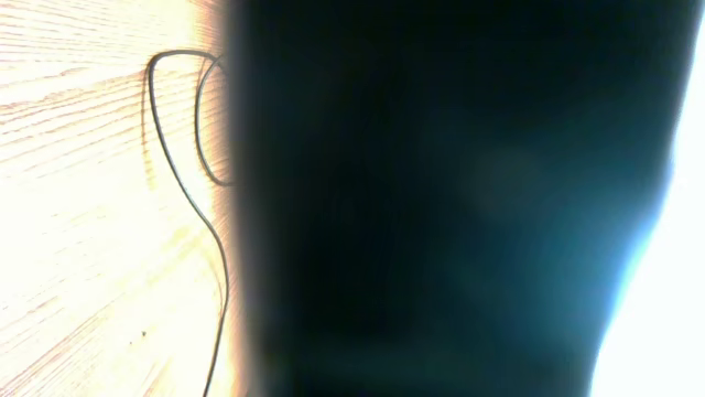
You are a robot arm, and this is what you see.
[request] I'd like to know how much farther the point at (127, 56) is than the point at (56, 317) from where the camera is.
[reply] 76 millimeters
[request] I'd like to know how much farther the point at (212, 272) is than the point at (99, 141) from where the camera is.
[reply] 170 millimeters
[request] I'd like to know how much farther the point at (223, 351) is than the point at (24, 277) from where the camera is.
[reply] 251 millimeters
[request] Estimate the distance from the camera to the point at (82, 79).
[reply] 287 millimeters
